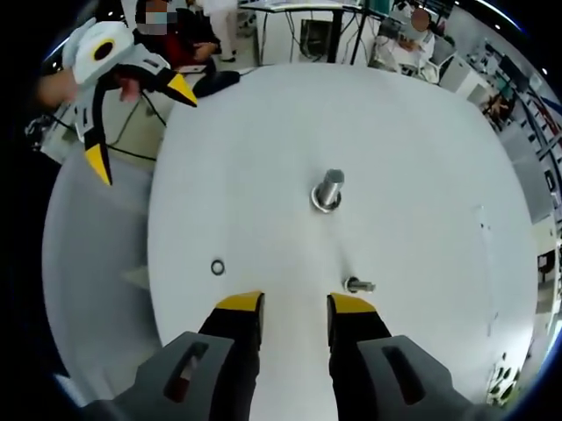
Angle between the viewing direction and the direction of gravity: 20°
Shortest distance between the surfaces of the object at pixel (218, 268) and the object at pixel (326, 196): 12 centimeters
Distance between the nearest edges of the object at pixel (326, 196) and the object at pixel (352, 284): 8 centimeters
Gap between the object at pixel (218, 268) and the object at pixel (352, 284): 13 centimeters
